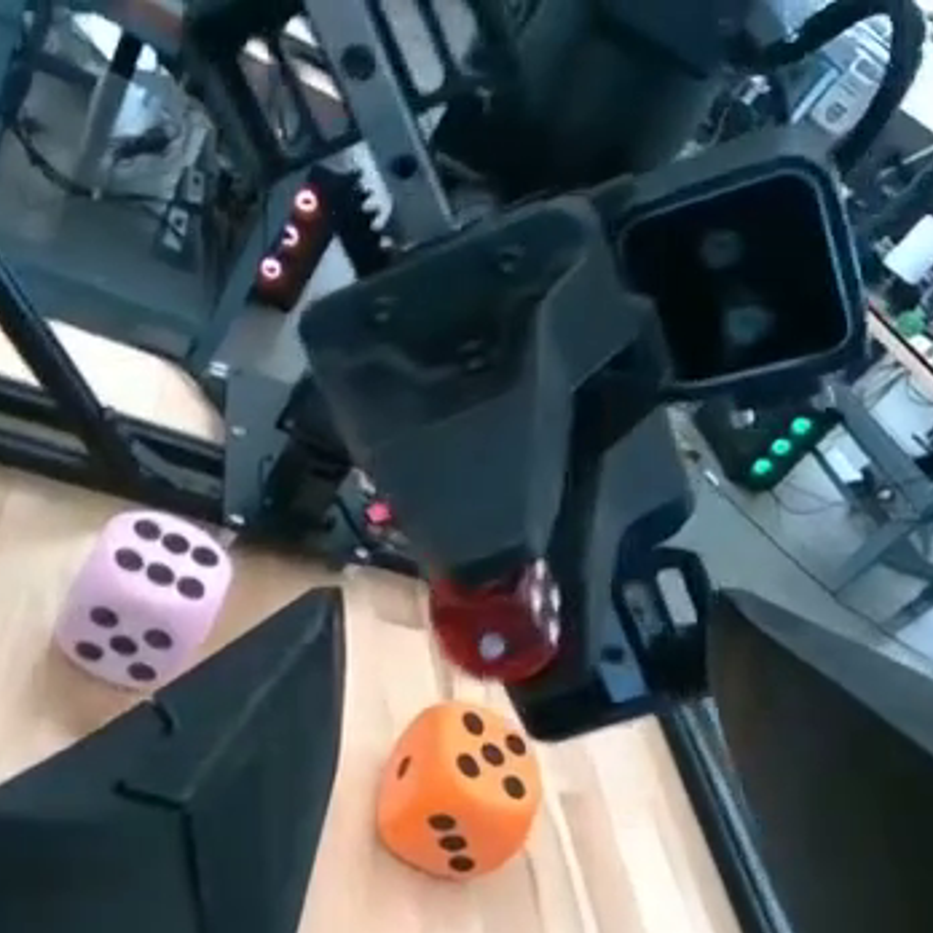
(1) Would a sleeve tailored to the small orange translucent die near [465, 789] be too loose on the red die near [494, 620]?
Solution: yes
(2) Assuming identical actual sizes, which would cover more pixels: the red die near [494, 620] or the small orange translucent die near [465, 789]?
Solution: the red die
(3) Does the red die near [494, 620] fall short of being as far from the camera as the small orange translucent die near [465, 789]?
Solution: yes
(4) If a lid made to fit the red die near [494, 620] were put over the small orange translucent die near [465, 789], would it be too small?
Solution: yes
